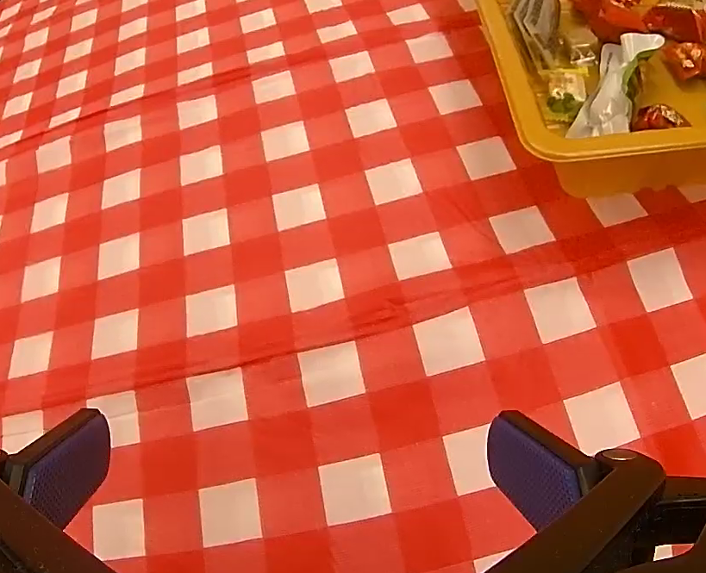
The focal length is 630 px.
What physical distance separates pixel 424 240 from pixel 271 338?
9.3 centimetres

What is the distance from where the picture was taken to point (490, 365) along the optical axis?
0.939 ft

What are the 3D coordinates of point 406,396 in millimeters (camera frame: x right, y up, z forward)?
(24, -49, 285)

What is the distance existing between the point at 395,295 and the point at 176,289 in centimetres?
12.0

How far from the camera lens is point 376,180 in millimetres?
363

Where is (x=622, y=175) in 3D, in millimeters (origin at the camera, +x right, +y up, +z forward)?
(139, 56, 307)

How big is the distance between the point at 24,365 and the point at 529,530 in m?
0.28

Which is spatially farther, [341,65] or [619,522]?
[341,65]

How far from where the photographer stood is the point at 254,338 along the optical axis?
0.31 meters

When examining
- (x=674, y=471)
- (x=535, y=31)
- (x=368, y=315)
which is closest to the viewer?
(x=674, y=471)

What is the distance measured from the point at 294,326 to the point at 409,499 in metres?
0.10

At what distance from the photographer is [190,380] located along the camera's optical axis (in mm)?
305

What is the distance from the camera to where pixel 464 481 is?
26.0cm

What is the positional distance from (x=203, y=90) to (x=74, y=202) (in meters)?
0.12

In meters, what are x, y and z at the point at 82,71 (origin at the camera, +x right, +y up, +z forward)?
(-0.231, 0.185, 0.497)

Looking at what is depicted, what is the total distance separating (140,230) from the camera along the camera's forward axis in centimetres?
37.3

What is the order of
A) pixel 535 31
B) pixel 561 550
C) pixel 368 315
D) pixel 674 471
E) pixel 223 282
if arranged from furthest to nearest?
1. pixel 535 31
2. pixel 223 282
3. pixel 368 315
4. pixel 674 471
5. pixel 561 550

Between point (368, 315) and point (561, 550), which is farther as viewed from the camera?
point (368, 315)

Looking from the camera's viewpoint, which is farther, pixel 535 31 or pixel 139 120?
pixel 139 120

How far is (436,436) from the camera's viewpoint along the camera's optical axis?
273 millimetres

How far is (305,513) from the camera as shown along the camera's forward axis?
10.31 inches

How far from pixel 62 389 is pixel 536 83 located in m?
0.33

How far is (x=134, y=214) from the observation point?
0.38 metres
